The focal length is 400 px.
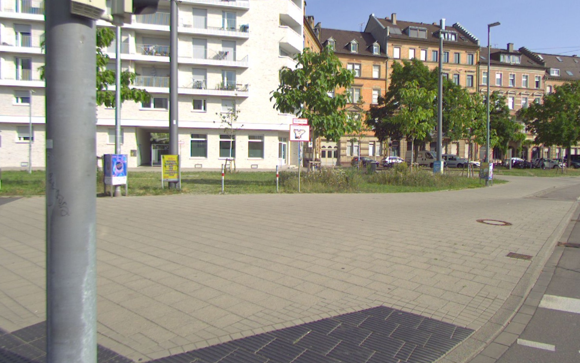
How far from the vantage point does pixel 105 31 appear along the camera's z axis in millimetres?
2500

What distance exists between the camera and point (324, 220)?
8567mm

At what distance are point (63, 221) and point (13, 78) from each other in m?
34.5

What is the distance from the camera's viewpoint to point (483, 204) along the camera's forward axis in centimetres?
1231

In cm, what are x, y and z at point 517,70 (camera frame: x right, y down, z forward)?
(3707, -1741, 6354)

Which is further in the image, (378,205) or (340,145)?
(340,145)

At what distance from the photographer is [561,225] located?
903cm

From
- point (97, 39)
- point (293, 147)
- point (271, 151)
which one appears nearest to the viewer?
point (97, 39)

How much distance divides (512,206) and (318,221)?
7183mm

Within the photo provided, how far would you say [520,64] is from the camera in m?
63.5

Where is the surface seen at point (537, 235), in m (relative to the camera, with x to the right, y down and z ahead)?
(4.85, 1.01, 7.77)

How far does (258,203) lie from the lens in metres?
11.0

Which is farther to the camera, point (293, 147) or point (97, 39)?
point (293, 147)

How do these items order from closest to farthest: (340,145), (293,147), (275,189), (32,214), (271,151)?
1. (32,214)
2. (275,189)
3. (271,151)
4. (293,147)
5. (340,145)

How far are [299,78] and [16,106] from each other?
1212 inches

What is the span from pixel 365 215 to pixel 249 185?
8011 mm

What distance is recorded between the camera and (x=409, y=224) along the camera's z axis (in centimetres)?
847

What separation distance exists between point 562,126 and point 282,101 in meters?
35.4

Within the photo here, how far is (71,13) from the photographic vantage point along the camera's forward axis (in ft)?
7.71

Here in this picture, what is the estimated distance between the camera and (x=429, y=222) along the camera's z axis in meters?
8.79

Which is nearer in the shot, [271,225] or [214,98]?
[271,225]

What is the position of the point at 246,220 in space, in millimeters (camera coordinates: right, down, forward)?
(-902, 769, 8474)

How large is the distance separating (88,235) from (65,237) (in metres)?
0.33
